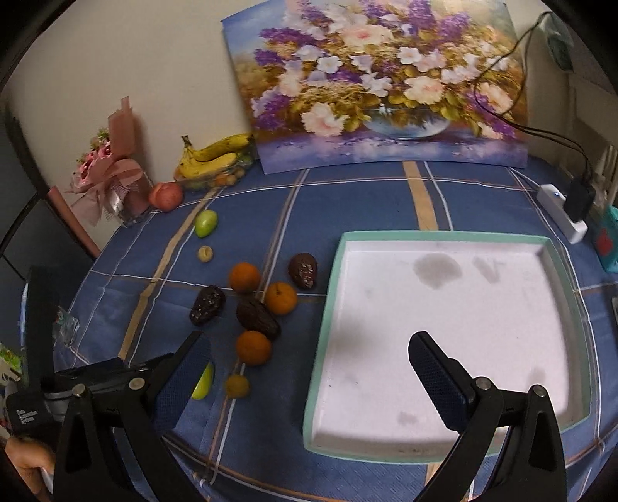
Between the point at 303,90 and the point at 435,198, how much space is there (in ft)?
0.984

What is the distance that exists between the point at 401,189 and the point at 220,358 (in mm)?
344

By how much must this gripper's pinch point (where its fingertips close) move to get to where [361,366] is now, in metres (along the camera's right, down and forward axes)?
(0.047, 0.056, 0.067)

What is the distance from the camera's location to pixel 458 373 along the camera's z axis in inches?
2.56

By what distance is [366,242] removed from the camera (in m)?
0.269

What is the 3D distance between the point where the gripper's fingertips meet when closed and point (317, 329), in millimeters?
109

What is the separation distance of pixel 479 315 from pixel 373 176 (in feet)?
0.933

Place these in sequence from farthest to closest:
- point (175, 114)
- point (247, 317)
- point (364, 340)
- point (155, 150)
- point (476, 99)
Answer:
1. point (155, 150)
2. point (175, 114)
3. point (476, 99)
4. point (247, 317)
5. point (364, 340)

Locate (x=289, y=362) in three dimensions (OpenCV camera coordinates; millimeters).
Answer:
(-18, 96, 218)

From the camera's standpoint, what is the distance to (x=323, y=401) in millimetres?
182

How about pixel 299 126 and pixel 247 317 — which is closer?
pixel 247 317

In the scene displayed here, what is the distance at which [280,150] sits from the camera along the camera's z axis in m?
0.439

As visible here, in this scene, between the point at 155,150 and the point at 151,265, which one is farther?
the point at 155,150

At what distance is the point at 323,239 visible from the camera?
310mm

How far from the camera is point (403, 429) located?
0.150m

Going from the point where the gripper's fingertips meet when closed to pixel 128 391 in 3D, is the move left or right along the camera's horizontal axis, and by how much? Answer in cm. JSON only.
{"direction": "left", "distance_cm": 6.1}

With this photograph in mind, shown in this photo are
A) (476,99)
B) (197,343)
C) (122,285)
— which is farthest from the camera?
(122,285)

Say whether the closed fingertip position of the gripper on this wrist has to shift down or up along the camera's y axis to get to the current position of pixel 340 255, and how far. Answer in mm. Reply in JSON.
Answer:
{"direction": "up", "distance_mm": 47}

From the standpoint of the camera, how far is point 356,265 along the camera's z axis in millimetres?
269

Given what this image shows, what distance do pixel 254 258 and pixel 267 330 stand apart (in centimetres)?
12.3

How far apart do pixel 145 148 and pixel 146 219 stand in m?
0.241

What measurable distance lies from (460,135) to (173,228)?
24.05 inches

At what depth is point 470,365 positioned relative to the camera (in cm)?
16.5

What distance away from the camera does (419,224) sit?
0.924ft

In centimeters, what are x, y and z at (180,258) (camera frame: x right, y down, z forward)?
(-22.4, -1.2, 37.0)

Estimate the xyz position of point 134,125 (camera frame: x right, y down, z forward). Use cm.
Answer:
(-52.4, -42.2, 47.6)
